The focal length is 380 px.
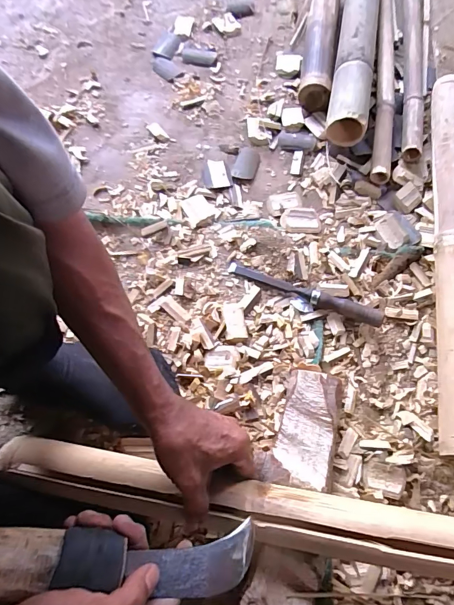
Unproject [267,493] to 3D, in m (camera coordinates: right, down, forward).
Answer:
(0.046, 0.204, 0.408)

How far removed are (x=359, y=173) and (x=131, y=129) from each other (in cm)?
41.8

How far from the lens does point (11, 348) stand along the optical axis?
31.7 centimetres

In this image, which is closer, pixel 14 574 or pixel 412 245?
pixel 14 574

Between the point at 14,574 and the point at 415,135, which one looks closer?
the point at 14,574

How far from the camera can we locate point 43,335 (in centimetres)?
34.1

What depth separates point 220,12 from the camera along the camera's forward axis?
834 millimetres

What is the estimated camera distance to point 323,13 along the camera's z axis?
735 millimetres

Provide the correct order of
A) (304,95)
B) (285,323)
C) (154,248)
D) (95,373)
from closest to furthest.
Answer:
1. (95,373)
2. (285,323)
3. (154,248)
4. (304,95)

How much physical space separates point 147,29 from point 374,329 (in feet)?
2.51

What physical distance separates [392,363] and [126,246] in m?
0.44

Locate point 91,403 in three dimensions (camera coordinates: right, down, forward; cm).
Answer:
(-16.3, 12.6, 50.0)

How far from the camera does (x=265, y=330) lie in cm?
56.2

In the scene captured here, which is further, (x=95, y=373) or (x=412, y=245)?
(x=412, y=245)

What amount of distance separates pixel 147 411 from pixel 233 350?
200mm

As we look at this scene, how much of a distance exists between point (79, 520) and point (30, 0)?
102.6cm

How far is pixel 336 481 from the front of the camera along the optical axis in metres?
0.47

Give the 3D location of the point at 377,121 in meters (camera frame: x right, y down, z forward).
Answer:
(0.275, -0.328, 0.666)

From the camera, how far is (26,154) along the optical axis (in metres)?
0.25

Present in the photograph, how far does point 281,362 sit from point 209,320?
0.12 meters

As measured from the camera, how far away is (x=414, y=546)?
1.172 feet

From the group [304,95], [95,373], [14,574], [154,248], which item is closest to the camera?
[14,574]

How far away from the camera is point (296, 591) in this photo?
40.5 centimetres
